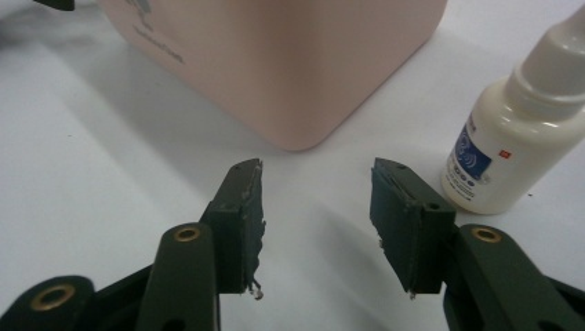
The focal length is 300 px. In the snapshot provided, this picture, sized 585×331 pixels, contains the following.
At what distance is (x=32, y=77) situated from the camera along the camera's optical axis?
0.796 ft

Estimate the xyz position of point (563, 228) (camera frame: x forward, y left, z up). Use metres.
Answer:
(0.120, -0.110, -0.026)

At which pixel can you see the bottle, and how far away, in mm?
(509, 145), 93 mm

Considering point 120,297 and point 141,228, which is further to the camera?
point 141,228

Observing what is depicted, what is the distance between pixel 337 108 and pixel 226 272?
0.098m

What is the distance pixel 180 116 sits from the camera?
0.626ft

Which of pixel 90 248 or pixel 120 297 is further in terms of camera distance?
pixel 90 248

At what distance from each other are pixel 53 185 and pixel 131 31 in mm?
110

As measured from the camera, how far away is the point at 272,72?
112 mm

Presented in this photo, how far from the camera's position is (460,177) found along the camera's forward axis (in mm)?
119

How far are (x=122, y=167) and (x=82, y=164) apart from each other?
2.9 cm

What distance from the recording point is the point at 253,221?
0.085 meters

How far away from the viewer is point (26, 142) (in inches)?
7.85

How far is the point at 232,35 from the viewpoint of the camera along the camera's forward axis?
10.7 centimetres

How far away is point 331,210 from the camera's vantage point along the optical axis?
14.0 centimetres

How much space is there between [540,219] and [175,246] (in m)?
0.141

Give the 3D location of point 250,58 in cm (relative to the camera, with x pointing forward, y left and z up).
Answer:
(11.1, 1.5, 3.9)

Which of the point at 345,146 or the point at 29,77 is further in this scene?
the point at 29,77
